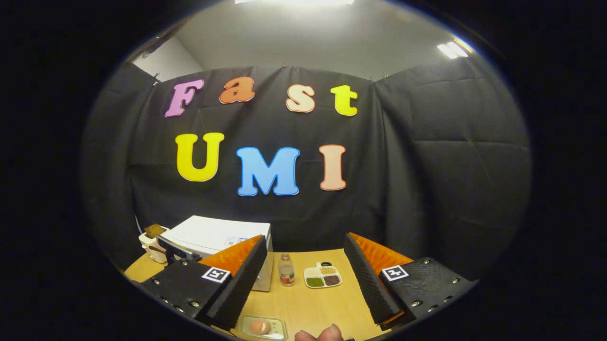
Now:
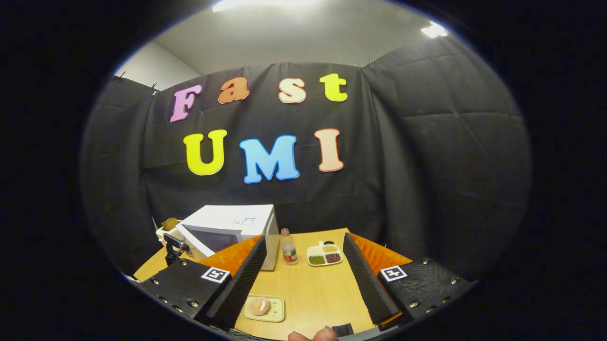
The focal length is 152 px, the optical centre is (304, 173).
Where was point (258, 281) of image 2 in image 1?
[254, 301]
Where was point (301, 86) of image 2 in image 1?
[311, 95]
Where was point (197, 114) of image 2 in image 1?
[194, 112]
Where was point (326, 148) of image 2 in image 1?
[329, 165]
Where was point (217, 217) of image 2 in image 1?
[207, 232]
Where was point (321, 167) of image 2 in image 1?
[323, 186]
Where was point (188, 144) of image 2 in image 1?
[180, 144]
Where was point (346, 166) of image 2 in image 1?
[349, 186]
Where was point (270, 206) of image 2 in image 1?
[267, 226]
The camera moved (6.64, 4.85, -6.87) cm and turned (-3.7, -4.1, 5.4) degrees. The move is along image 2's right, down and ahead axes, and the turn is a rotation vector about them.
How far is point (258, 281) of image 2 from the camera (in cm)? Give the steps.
In image 1: (254, 301)
Lens distortion: too large to triangulate
Depth by eye ≈ 42.7 cm
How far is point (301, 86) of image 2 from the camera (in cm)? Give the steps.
In image 1: (311, 95)
Lens distortion: too large to triangulate
Depth by eye ≈ 88.5 cm
